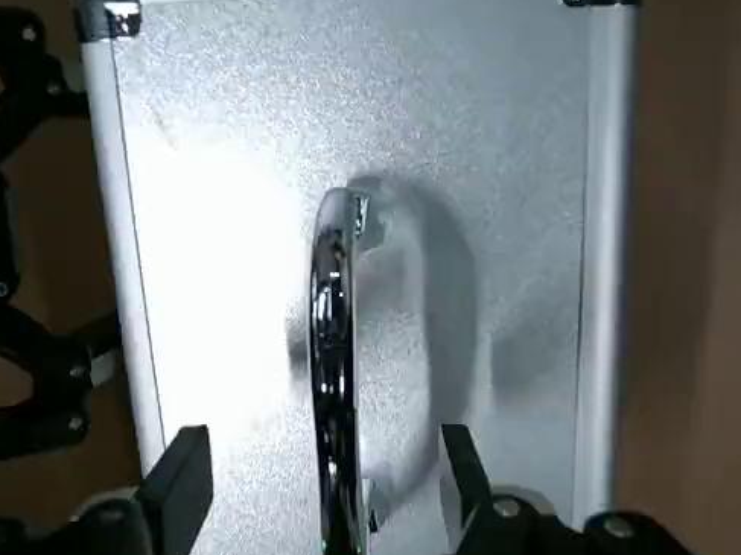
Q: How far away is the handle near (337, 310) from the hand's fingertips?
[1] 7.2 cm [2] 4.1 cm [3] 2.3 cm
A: 2
